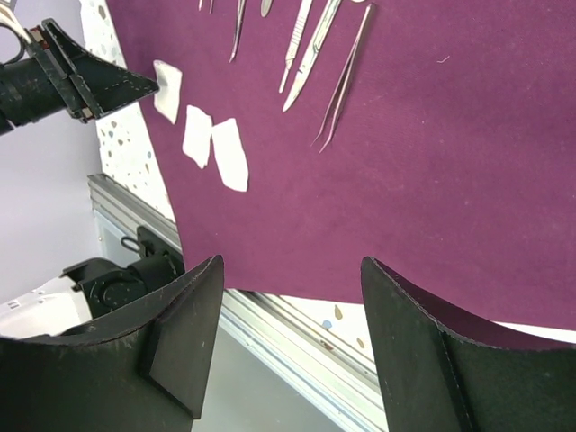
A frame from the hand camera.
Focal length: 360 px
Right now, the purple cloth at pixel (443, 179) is 17 centimeters from the gripper tips.
